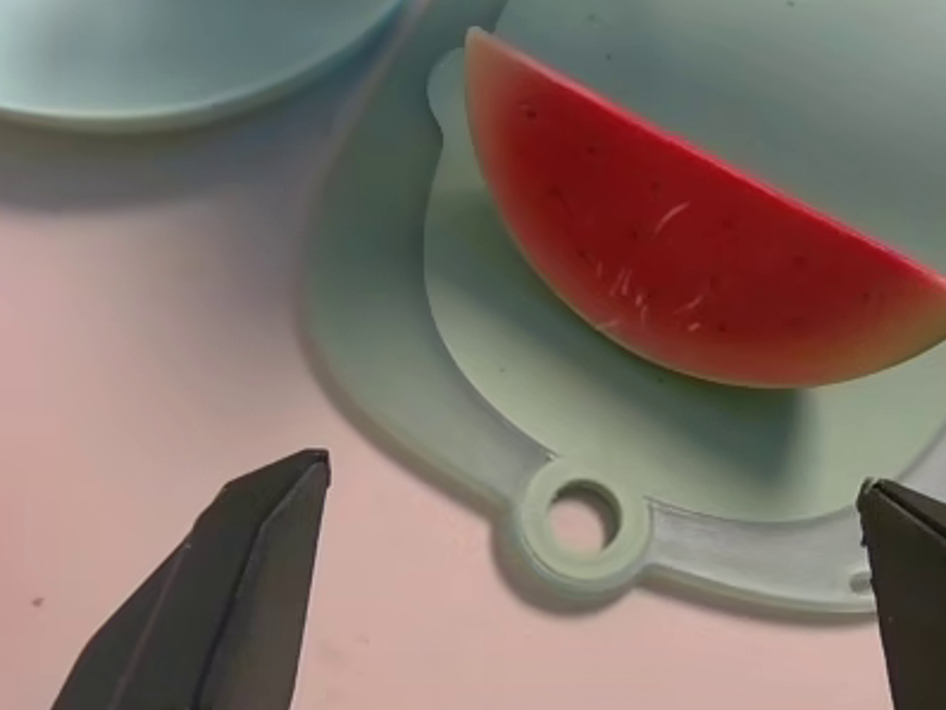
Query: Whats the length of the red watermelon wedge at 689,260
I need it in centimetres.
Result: around 10.1 centimeters
